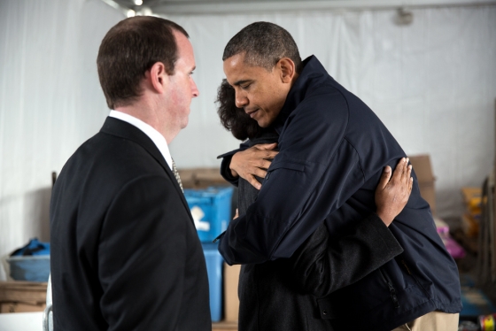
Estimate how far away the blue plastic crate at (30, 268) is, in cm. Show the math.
Opposite edges: (9, 269), (50, 268)
True span ≈ 27.7 cm
Span in the image = √((50 − 9)² + (269 − 268)²) = 41 px
Focal length ≈ 460 px
Depth = focal length × true span / span in the image = 460 × 27.7 / 41 = 310.8 cm
